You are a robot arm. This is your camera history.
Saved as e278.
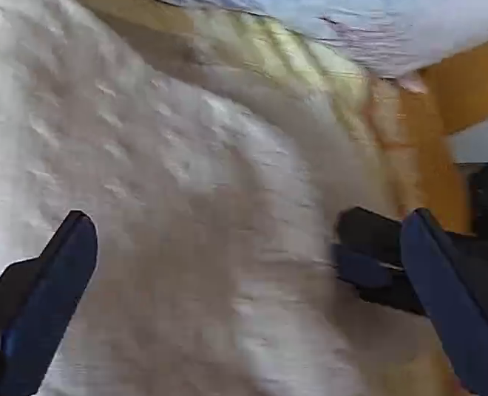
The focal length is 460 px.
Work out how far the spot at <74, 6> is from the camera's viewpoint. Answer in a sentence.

The image puts the spot at <74, 6> at a depth of 211mm.

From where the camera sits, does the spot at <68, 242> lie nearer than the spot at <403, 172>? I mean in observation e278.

Yes.

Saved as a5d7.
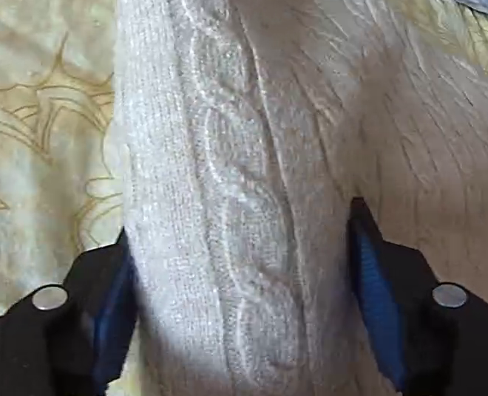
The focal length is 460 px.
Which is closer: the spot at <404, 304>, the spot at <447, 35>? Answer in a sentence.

When the spot at <404, 304> and the spot at <447, 35> are compared by distance to the camera, the closer is the spot at <404, 304>.

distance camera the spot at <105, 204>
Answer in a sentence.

From where the picture was taken, the spot at <105, 204> is about 122mm away.

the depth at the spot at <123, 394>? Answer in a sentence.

The spot at <123, 394> sits 117mm from the camera.

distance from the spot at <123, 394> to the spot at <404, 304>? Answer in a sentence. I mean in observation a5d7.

Between the spot at <123, 394> and the spot at <404, 304>, the distance is 81mm.

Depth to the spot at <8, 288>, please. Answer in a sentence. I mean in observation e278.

The depth of the spot at <8, 288> is 83mm.

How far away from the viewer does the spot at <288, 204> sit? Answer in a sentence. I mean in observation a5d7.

The distance between the lens and the spot at <288, 204> is 97mm.

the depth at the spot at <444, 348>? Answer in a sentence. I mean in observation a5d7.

The estimated depth of the spot at <444, 348> from the camera is 74mm.

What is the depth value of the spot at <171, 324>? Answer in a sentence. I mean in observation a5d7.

The image puts the spot at <171, 324> at a depth of 92mm.

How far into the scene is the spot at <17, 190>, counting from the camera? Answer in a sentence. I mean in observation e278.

The z-distance from the camera to the spot at <17, 190> is 170mm.

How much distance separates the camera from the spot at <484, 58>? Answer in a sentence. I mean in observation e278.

The spot at <484, 58> has a depth from the camera of 1477mm.

